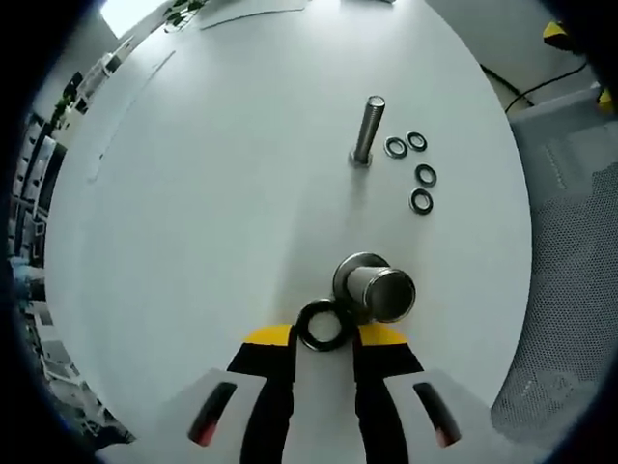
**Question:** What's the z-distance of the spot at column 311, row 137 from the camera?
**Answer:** roughly 5.9 inches

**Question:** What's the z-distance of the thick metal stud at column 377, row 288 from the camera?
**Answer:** roughly 2.6 inches

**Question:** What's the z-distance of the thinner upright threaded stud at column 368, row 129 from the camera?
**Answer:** roughly 4.0 inches

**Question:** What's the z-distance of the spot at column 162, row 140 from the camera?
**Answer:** roughly 6.2 inches

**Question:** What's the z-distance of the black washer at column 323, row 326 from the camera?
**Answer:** roughly 5.0 inches

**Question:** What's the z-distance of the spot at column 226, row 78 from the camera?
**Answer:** roughly 6.6 inches

